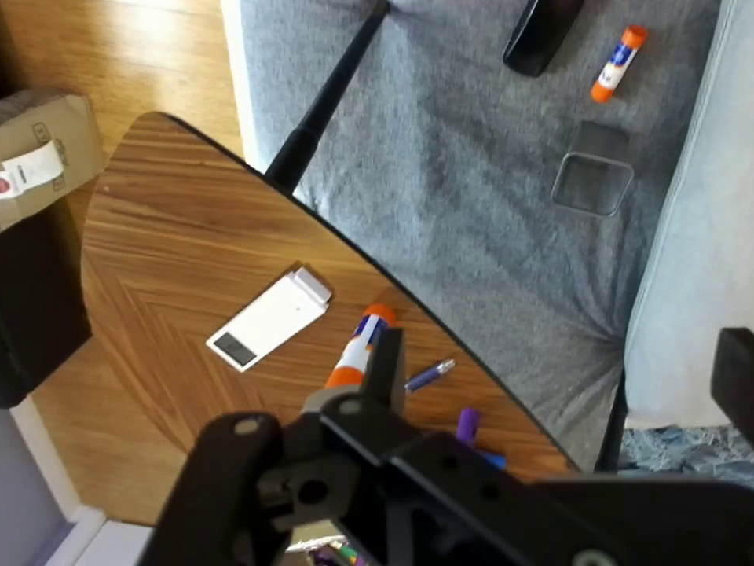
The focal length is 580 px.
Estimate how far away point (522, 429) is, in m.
0.53
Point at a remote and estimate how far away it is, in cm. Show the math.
Position in the image: (269, 318)
Endpoints: (253, 300), (287, 340)
Apparent size = √((287 − 253)² + (340 − 300)²) = 52 px
Real size ≈ 4.5 cm
Depth = focal length × real size ÷ apparent size = 580 × 4.5 ÷ 52 = 50.2 cm
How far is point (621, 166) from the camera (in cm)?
80.0
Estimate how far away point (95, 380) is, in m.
2.00
